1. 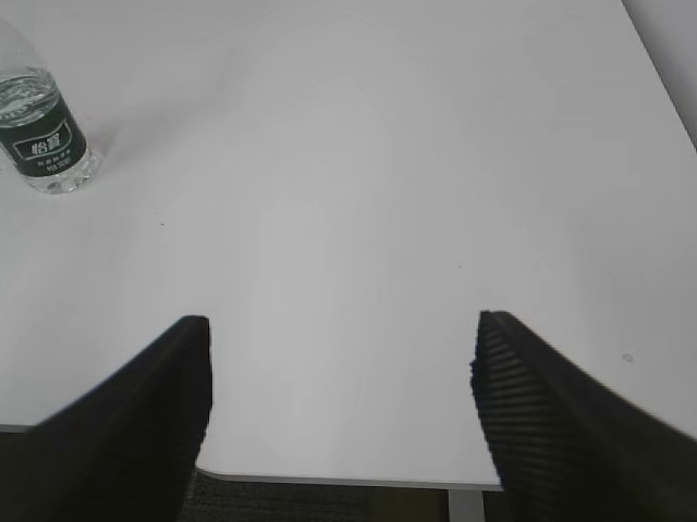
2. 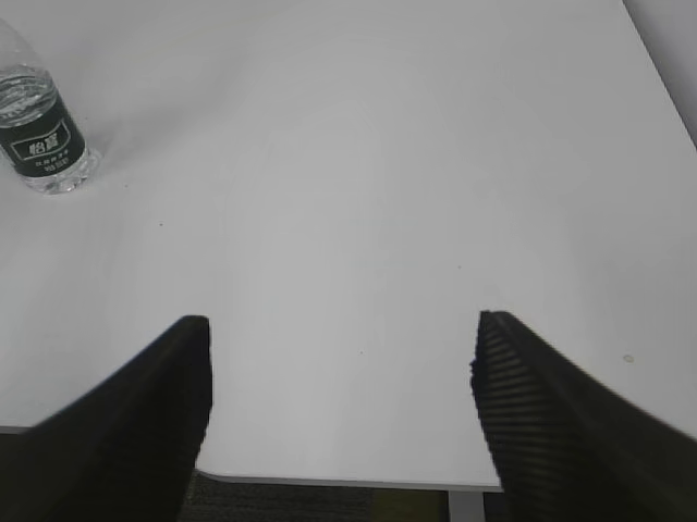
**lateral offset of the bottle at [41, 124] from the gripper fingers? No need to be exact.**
21cm to the left

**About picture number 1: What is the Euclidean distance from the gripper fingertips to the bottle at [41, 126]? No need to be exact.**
About 35cm

